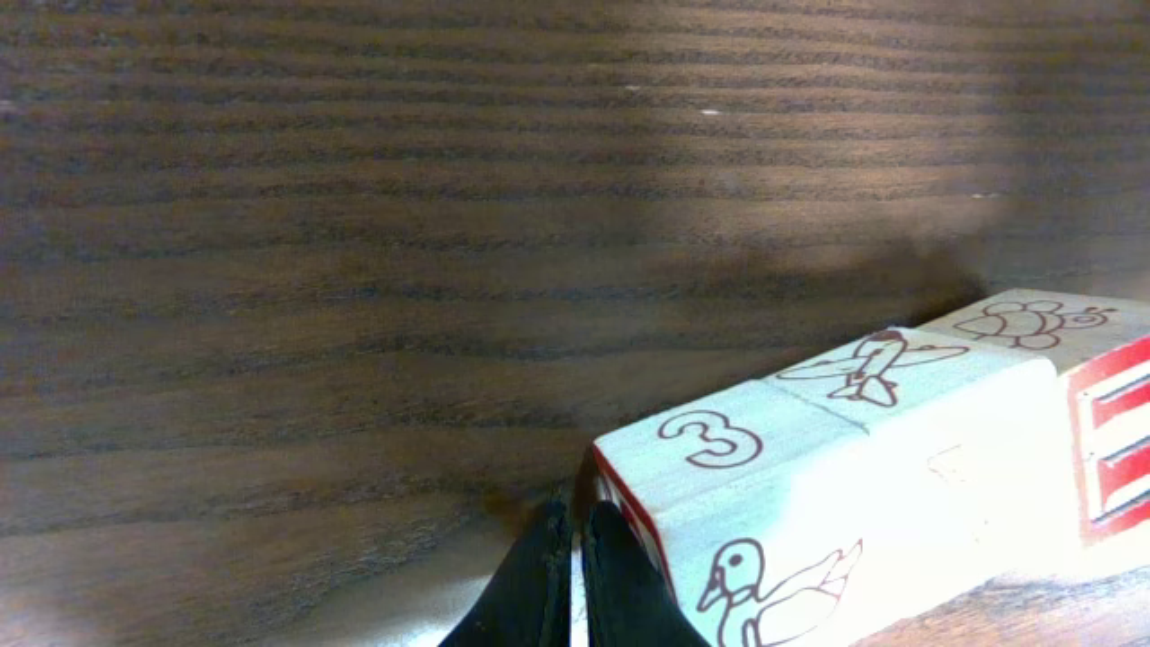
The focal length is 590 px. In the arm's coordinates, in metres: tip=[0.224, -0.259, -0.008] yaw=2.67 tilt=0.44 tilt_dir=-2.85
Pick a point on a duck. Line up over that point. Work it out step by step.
Duck: at (777, 613)
Going straight down, the gripper lands at: (570, 525)
Offset right in the image: about 0.020 m
Offset up in the image: about -0.002 m
Image right, in the arm's axes = (cos(yaw), sin(yaw)) = (cos(2.67), sin(2.67)) = (-0.891, 0.454)
Image up, in the arm's axes = (-sin(yaw), cos(yaw)) = (-0.454, -0.891)
Move = offset right * image right + offset up * image up = 0.020 * (-0.891, 0.454) + (-0.002) * (-0.454, -0.891) = (-0.017, 0.011) m
Target = tip + move = (0.224, -0.259) + (-0.017, 0.011) = (0.207, -0.248) m
Distance to move = sqrt((-0.017)^2 + 0.011^2) = 0.02025 m
Lined up before moving (within 0.02 m)? 0.02025 >= 0.02, so no
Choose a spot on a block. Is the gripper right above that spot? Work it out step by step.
Block: at (809, 527)
Going straight down, the gripper lands at: (570, 525)
Offset right in the image: about 0.024 m
Offset up in the image: about 0.010 m
Image right, in the arm's axes = (cos(yaw), sin(yaw)) = (cos(2.67), sin(2.67)) = (-0.891, 0.454)
Image up, in the arm's axes = (-sin(yaw), cos(yaw)) = (-0.454, -0.891)
Move = offset right * image right + offset up * image up = 0.024 * (-0.891, 0.454) + 0.010 * (-0.454, -0.891) = (-0.026, 0.002) m
Target = tip + move = (0.224, -0.259) + (-0.026, 0.002) = (0.198, -0.257) m
Distance to move = sqrt((-0.026)^2 + 0.002^2) = 0.026 m
Lined up (within 0.02 m)? 0.026 >= 0.02, so no
